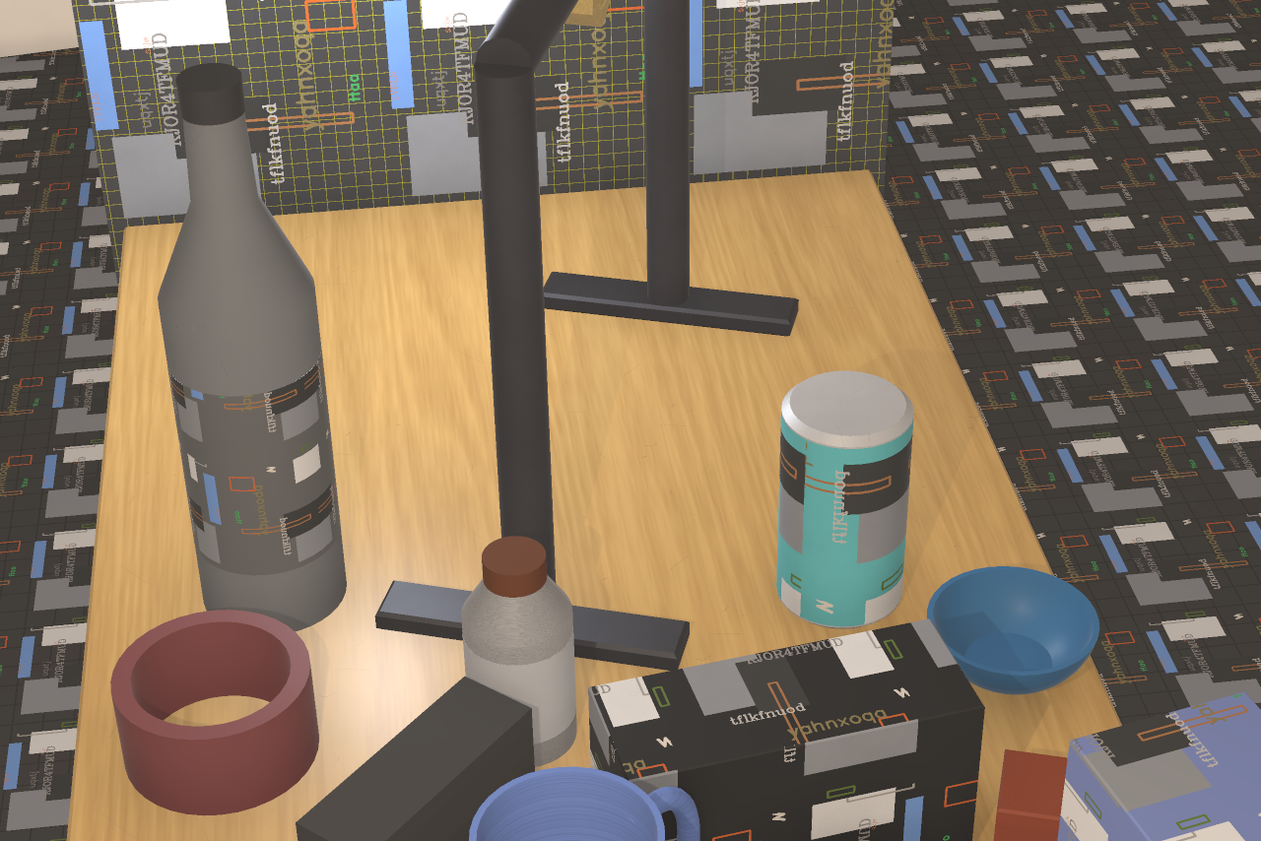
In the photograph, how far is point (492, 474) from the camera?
4.345 feet

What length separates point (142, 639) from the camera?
1134mm

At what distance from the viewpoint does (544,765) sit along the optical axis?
112.6cm

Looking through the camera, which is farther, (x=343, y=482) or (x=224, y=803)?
(x=343, y=482)

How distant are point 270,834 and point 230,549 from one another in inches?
6.32

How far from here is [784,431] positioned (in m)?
1.161

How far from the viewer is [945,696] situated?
3.372 ft

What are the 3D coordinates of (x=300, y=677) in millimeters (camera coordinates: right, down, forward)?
(-157, 122, 1109)

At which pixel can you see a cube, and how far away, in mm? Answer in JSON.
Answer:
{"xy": [1029, 797], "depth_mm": 1044}

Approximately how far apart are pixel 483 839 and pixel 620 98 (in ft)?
2.365

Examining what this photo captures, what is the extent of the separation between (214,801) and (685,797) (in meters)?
0.247

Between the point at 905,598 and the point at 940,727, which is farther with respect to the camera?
the point at 905,598

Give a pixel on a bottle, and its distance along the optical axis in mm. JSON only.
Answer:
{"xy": [247, 379], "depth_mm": 1120}

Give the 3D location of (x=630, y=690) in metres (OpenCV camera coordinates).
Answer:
(0.000, 0.120, 1.034)

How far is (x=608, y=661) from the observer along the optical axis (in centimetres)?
118.6

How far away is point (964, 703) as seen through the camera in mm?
1024

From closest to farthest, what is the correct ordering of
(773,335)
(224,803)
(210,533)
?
(224,803)
(210,533)
(773,335)

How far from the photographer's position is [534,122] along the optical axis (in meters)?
1.035

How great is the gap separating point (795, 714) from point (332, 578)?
0.996 ft
